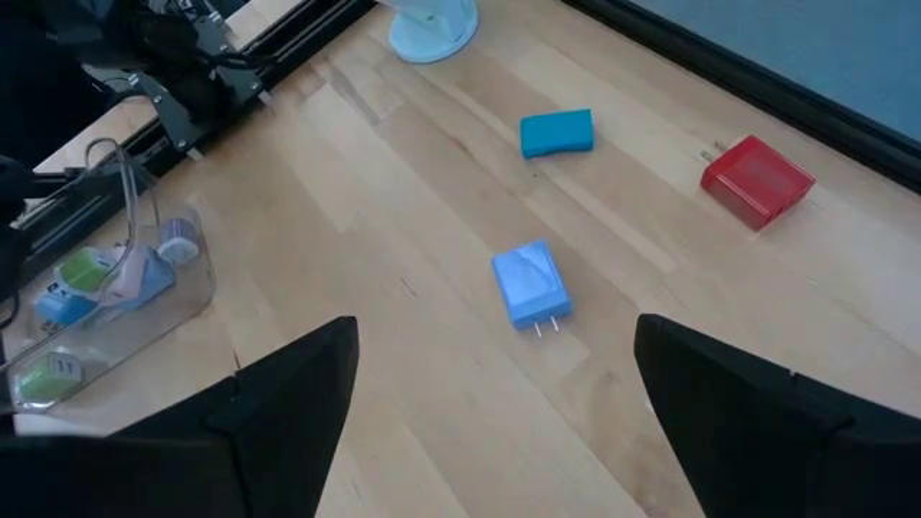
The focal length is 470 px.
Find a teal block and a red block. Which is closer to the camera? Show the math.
Teal block: at (557, 133), depth ≈ 41.0 cm
Red block: at (759, 179), depth ≈ 33.2 cm
Compare the depths: 33.2 < 41.0
Answer: red block
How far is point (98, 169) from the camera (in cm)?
52.7
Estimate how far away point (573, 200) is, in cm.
39.5
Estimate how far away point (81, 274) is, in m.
0.41
